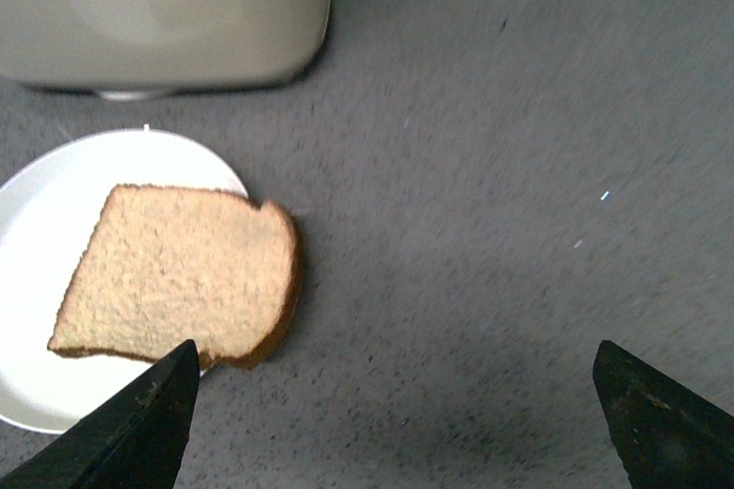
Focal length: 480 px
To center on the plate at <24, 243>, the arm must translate left.
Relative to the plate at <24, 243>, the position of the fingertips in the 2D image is lower.
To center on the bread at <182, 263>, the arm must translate left.
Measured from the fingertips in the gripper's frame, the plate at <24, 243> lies 8.5 inches to the left, 3.2 inches down and 7.4 inches forward.
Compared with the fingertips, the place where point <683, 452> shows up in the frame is lower.
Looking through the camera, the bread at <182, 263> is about 10.5 inches away.
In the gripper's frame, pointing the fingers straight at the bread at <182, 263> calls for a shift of 4.0 inches to the left and 2.9 inches down.
